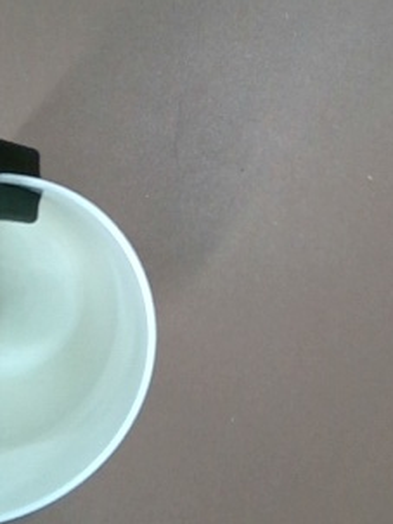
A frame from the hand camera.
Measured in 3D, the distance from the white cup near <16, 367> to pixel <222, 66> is 125 millimeters.
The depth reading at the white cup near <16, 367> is 205 millimeters.
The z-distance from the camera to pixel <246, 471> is 235 millimeters.
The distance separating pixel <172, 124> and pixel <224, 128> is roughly 19 millimeters.
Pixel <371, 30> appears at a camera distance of 247 millimeters.
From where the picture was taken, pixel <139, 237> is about 234 millimeters away.
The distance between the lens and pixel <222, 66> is 240 millimeters.
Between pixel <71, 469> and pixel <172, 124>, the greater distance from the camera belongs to pixel <172, 124>.
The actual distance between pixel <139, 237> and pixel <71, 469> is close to 92 millimeters.
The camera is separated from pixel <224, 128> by 239 millimeters.
